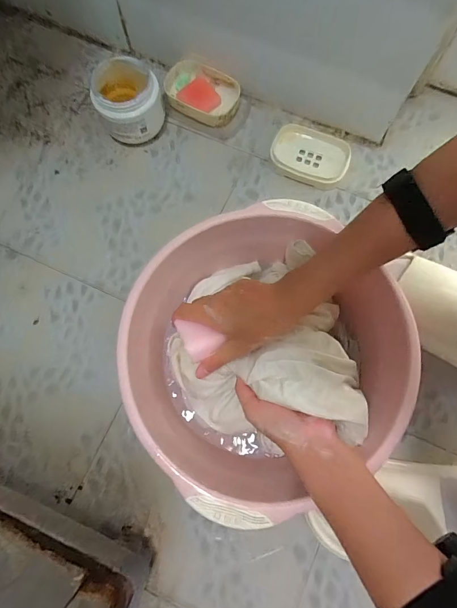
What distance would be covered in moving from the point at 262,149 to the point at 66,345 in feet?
1.415

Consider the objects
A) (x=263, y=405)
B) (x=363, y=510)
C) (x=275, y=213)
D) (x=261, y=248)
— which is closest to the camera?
(x=363, y=510)

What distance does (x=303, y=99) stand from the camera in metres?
0.593

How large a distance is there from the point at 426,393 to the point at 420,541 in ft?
0.860

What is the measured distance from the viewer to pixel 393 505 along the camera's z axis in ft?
0.930

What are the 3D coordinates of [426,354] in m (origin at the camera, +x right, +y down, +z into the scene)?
(0.272, 0.070, 0.481)

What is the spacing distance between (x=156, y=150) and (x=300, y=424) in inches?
18.37

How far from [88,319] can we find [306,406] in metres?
0.334

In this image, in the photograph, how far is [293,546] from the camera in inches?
17.05

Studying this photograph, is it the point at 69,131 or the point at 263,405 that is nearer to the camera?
the point at 263,405

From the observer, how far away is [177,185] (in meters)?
0.553

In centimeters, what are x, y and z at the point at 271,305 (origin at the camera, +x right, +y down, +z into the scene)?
(4.2, 0.1, 34.6)

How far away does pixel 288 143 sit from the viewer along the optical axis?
0.556 meters

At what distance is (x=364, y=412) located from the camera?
0.356 metres

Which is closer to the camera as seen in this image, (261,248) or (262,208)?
(262,208)

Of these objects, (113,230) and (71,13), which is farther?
(71,13)

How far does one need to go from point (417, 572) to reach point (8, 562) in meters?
0.335

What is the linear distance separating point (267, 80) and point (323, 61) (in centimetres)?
10.1

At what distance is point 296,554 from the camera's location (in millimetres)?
430

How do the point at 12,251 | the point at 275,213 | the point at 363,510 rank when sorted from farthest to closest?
the point at 12,251 → the point at 275,213 → the point at 363,510

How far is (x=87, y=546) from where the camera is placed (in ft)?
1.215

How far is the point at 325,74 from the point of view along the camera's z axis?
53.3 centimetres

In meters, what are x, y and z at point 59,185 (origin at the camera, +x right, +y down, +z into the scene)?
(-0.270, -0.190, 0.559)
